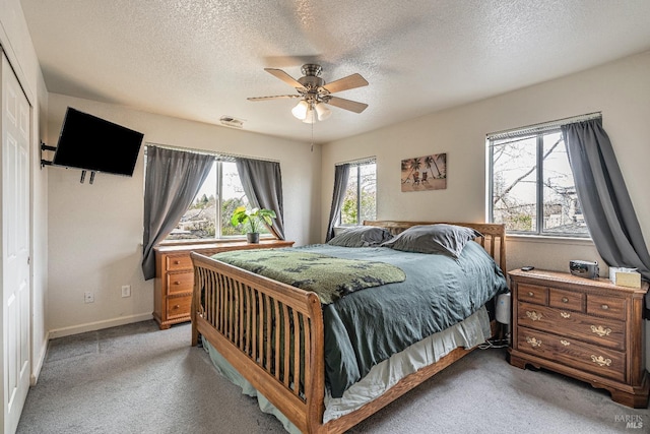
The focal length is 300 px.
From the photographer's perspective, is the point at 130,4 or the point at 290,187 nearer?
the point at 130,4

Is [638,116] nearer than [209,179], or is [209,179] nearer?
[638,116]

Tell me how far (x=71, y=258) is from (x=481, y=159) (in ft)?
15.2

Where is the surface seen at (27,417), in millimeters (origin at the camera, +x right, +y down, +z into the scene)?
(-1897, 1277, 1929)

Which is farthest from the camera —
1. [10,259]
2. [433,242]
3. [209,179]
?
[209,179]

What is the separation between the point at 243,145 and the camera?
15.0ft

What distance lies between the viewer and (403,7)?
1.83 metres

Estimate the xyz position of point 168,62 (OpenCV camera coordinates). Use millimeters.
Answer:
(-1320, -1298, 2541)

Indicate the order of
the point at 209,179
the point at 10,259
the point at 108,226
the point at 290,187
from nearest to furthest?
1. the point at 10,259
2. the point at 108,226
3. the point at 209,179
4. the point at 290,187

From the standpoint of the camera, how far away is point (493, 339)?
3.05 metres

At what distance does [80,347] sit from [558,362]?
14.1 ft

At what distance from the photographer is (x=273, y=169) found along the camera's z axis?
191 inches

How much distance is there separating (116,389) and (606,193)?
414 centimetres

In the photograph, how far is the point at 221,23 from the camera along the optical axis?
202 centimetres

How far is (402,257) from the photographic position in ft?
8.84

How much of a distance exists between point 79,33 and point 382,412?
3.34m

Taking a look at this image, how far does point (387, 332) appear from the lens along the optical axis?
1.78 m

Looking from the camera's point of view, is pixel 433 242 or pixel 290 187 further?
pixel 290 187

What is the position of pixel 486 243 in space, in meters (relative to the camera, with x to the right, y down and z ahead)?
(1.74, 0.28, 3.24)

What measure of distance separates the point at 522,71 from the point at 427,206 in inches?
67.3

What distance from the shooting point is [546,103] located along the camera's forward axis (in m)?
2.85

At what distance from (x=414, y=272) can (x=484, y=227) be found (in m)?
1.46

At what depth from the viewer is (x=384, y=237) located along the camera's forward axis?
372 centimetres
